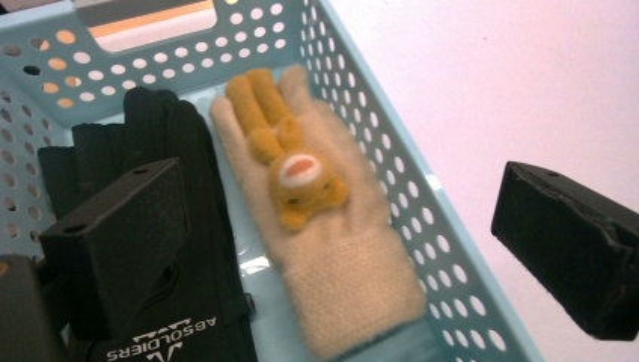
<question>Depth of the point at [256, 340] from the viewer? [inches] Reply in plain English.</question>
<answer>The estimated depth of the point at [256, 340] from the camera is 7.5 inches.</answer>
<question>What's the z-distance of the cream knit glove located at [332, 233] from the camera? [inches] Reply in plain English.</question>
<answer>Relative to the camera, the cream knit glove located at [332, 233] sits at a depth of 7.0 inches.</answer>
<question>How far off is the teal basket located at [421, 204] from whoever took this picture? [inches] Reply in plain English.</question>
<answer>The teal basket located at [421, 204] has a depth from the camera of 6.4 inches.</answer>
<question>How far is the point at [635, 205] from me, looking through this camera? [inches] Reply in plain English.</question>
<answer>Along the camera's viewing axis, the point at [635, 205] is 9.7 inches out.</answer>
<question>Need depth of the point at [142, 52] from the camera. [inches] Reply in plain English.</question>
<answer>The z-distance from the camera to the point at [142, 52] is 8.8 inches.</answer>
<question>How much is the distance from the cream knit glove located at [332, 233] to the teal basket located at [421, 204]? [inches] Reply in plain English.</question>
<answer>The distance separating the cream knit glove located at [332, 233] and the teal basket located at [421, 204] is roughly 1.9 inches.</answer>
